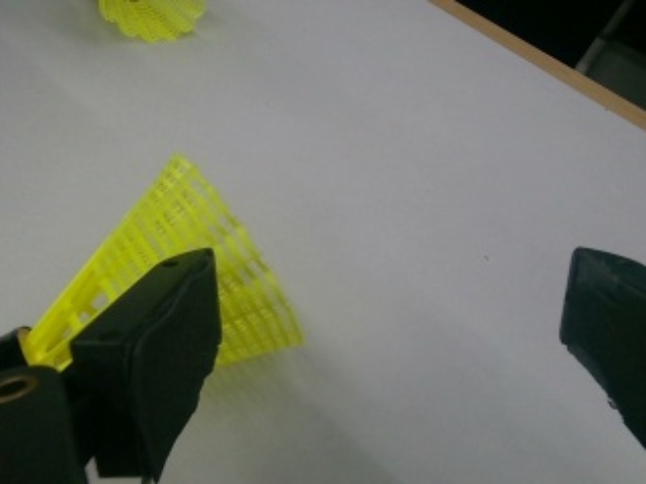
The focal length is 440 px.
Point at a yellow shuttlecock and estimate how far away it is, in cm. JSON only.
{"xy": [156, 21], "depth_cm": 24.6}
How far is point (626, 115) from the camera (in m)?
0.386
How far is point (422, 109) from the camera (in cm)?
26.9
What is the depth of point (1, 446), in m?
0.048
